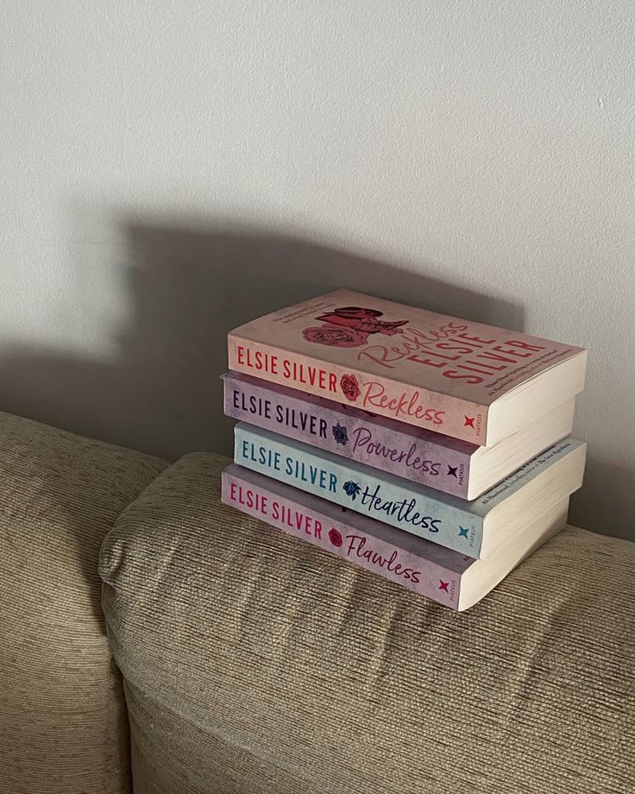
What's the depth to the blue book at (420, 500)? Give it in centimeters. Tell me briefly.
Answer: It's 86.8 cm away.
Compute the depth of the stack of books in camera coordinates. Give it in centimeters. Tell me briefly.
Answer: Maybe 86.4 cm.
So how far away from us is the book at (411, 365) in this picture? Give it in centimeters. Tell me briefly.
Answer: Estimated at 87.3 cm.
Along the viewing direction, how far away is the spot at pixel (169, 40)? Give it in centimeters. Tell me briefly.
Answer: The spot at pixel (169, 40) sits about 106.1 cm away.
The book spine at (361, 390) to the spot at pixel (498, 197), how far? Give it in centimeters. Tell me briefly.
Answer: Roughly 19.4 cm.
What distance separates the purple book at (389, 437) from the camera? Give it in centimeters. Tell me briefly.
Answer: It's roughly 87.0 cm from the lens.
